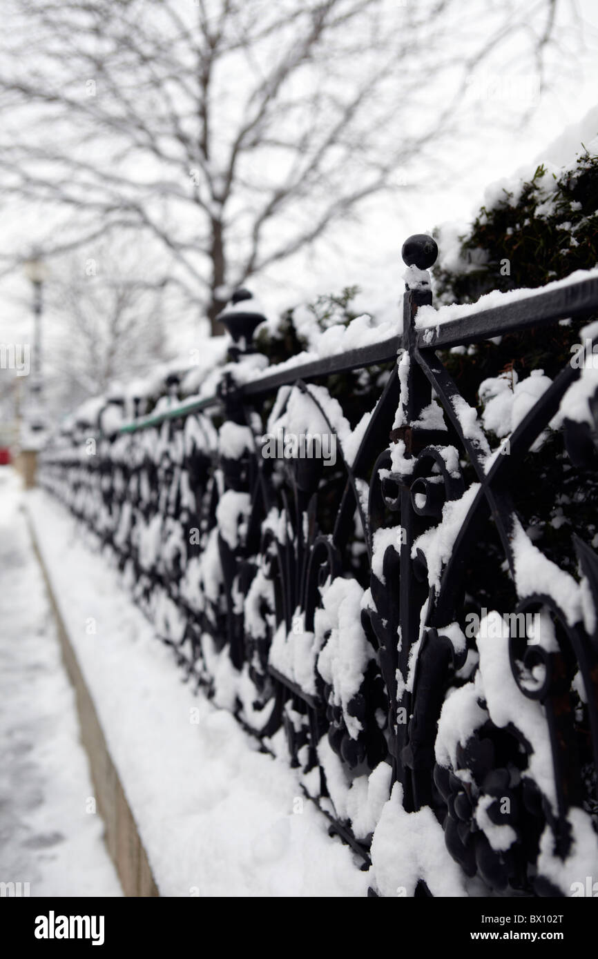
Prompt: Along the viewing direction, how far away is the fence finial ball near <241, 319>? I need it in meters.
Response: 3.00 metres

